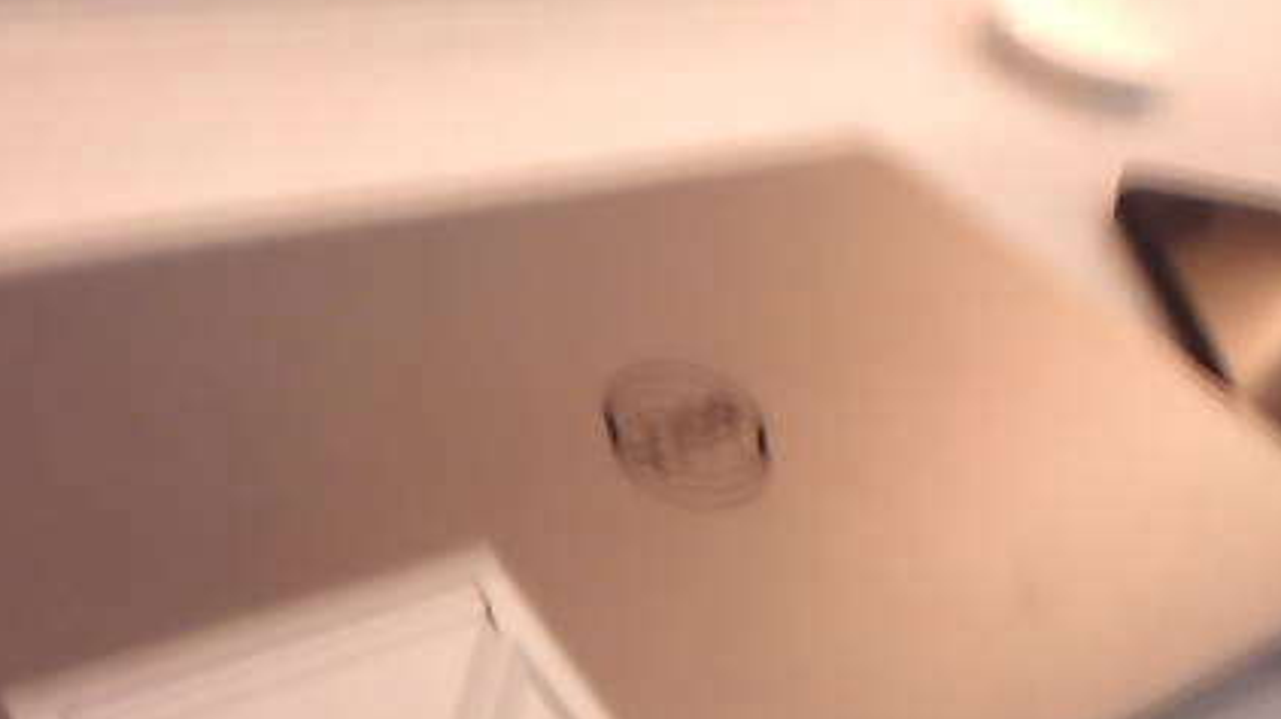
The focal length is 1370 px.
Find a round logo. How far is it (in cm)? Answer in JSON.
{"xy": [690, 435], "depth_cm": 33.2}
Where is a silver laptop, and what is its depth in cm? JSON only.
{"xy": [878, 526], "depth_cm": 32.1}
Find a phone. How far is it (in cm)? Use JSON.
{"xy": [1264, 301], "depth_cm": 47.9}
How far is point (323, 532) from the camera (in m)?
0.28
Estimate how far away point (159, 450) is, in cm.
28.7
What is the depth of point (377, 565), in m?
0.28
